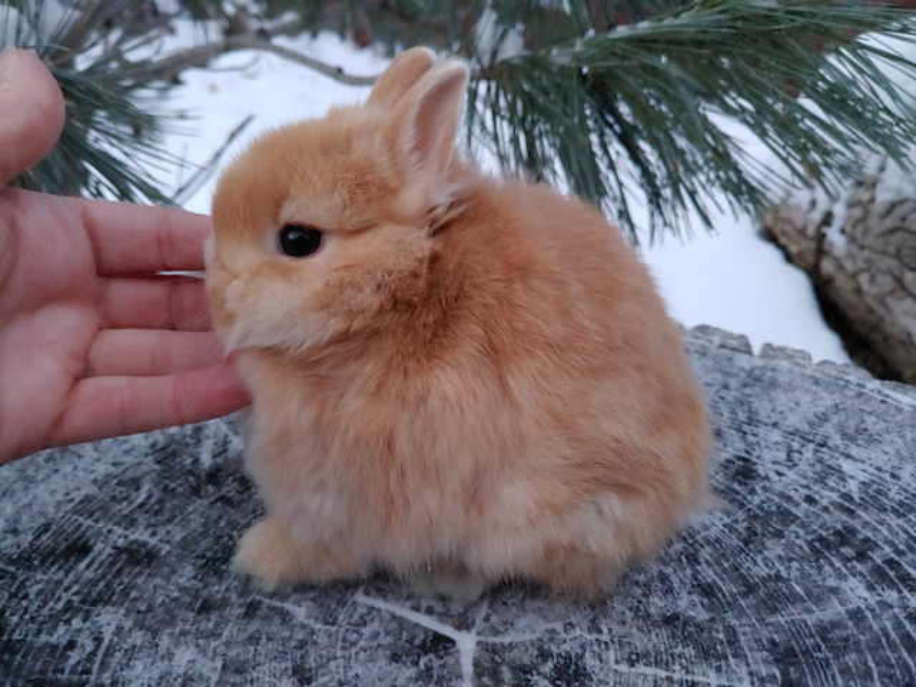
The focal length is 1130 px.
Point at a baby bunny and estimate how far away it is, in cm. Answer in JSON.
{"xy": [442, 358], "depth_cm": 30.5}
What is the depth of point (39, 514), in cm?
36.2
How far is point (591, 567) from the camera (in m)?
0.327
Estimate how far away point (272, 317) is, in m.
0.308
